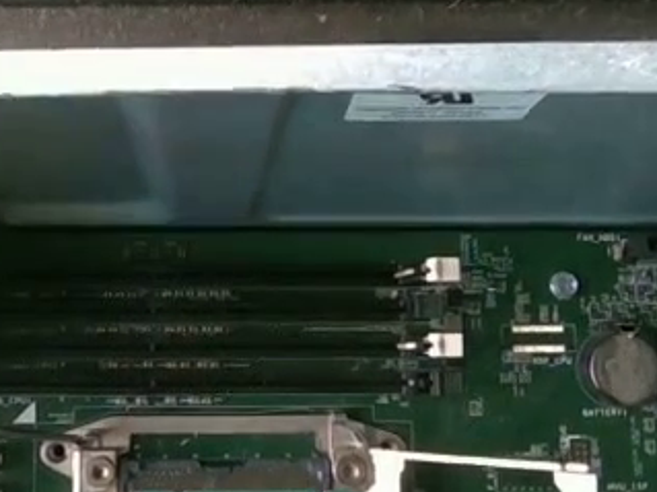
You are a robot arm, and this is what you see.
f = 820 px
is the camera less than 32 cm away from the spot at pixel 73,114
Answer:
yes
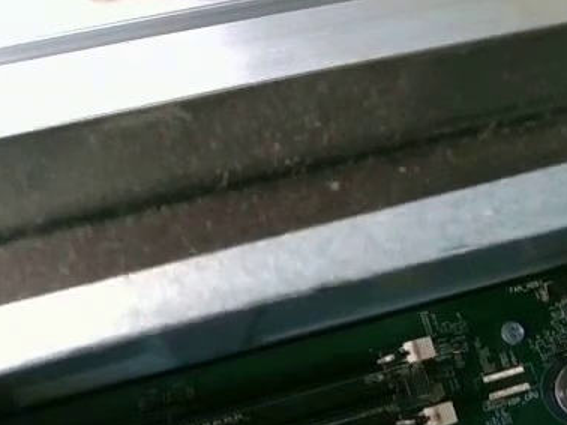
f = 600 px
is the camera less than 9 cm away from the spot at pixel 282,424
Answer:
no
